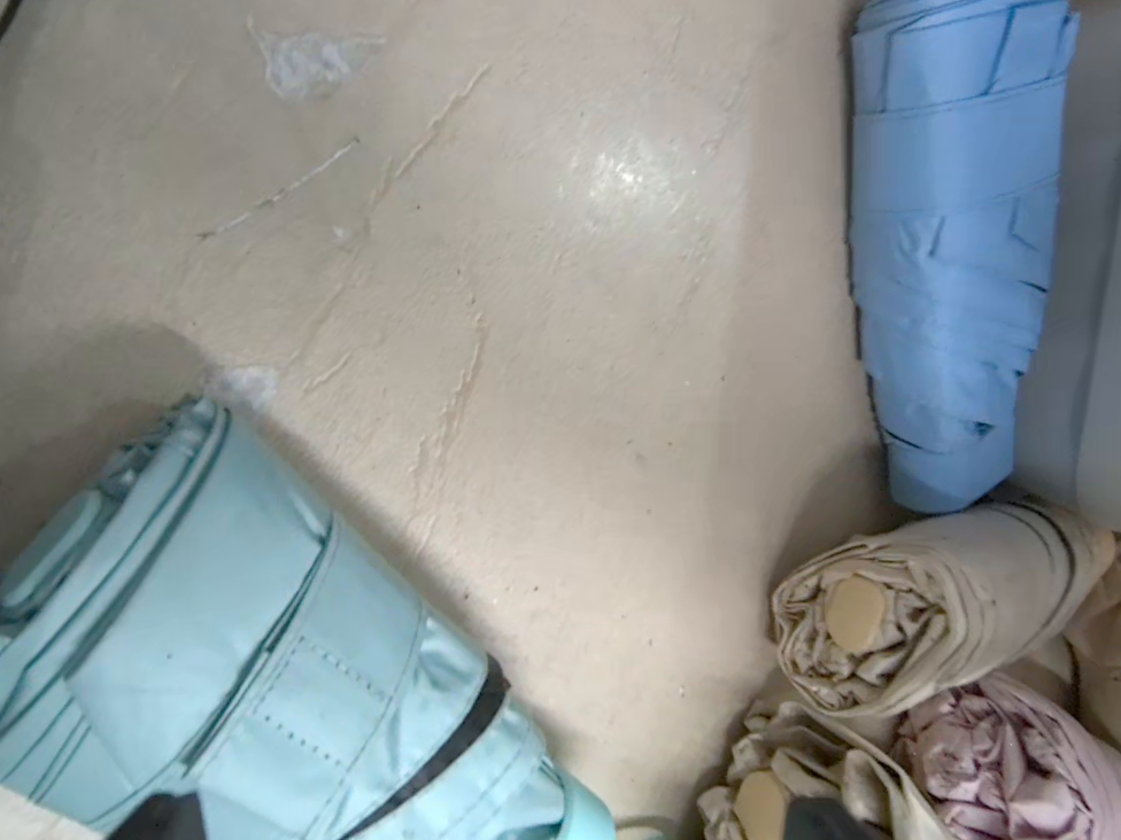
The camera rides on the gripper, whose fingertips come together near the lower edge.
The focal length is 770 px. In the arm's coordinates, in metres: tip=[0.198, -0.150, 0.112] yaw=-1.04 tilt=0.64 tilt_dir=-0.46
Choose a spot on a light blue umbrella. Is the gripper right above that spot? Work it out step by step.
Light blue umbrella: pixel (966, 41)
Going straight down, the gripper lands at: (330, 641)
Gap right in the picture ≈ 0.191 m
Gap up in the picture ≈ 0.127 m
Picture right, in the arm's axes = (cos(yaw), sin(yaw)) = (cos(-1.04), sin(-1.04)) = (0.506, -0.862)
Picture up, in the arm's axes = (-sin(yaw), cos(yaw)) = (0.862, 0.506)
Move = gap right × picture right + gap up × picture up = 0.191 × (0.506, -0.862) + 0.127 × (0.862, 0.506) = (0.206, -0.100) m
Goal = tip + move = (0.198, -0.150) + (0.206, -0.100) = (0.404, -0.250) m
Distance to move = √(0.206² + (-0.100)²) = 0.229 m
Lined up (within 0.02 m)? 0.229 ≥ 0.02, so no
